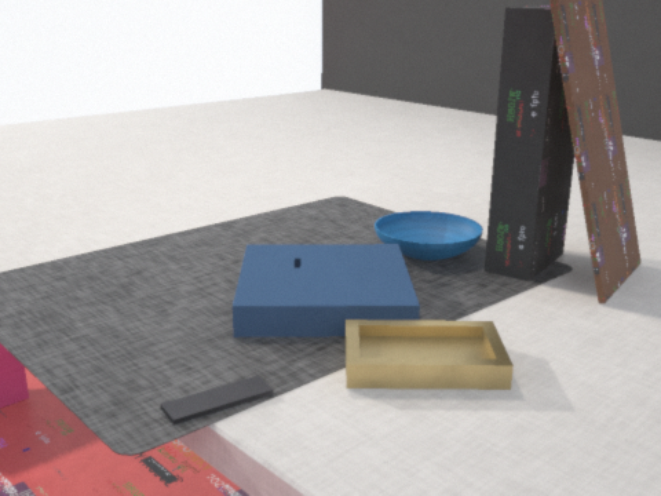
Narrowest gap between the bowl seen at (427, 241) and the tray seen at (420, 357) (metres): 0.133
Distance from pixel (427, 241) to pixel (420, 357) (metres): 0.246
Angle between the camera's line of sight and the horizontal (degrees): 19
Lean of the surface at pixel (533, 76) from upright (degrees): 0
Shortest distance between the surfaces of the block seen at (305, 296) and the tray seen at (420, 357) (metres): 0.008
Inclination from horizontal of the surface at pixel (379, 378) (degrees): 90
